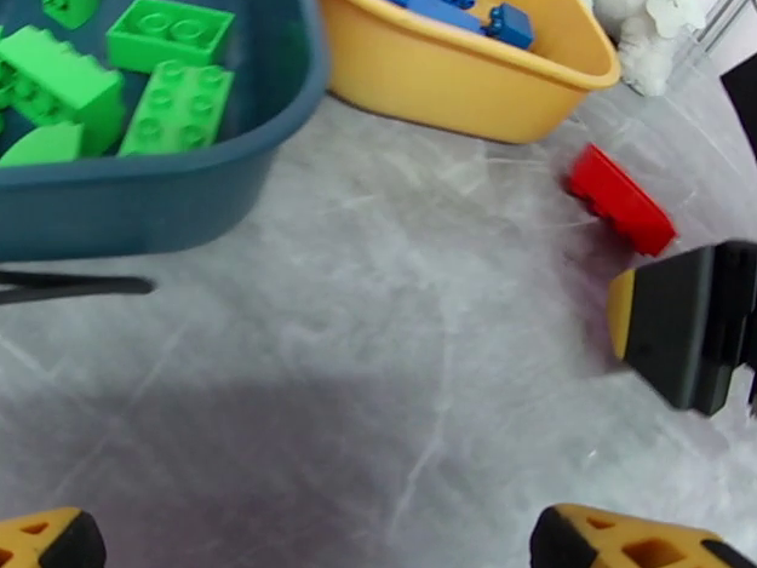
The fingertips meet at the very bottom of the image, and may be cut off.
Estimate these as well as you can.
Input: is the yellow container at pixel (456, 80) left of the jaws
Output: no
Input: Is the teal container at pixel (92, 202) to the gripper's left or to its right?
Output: left
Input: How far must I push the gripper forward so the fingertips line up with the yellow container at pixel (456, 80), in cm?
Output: 15.3
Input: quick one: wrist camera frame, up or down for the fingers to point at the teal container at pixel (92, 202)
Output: up
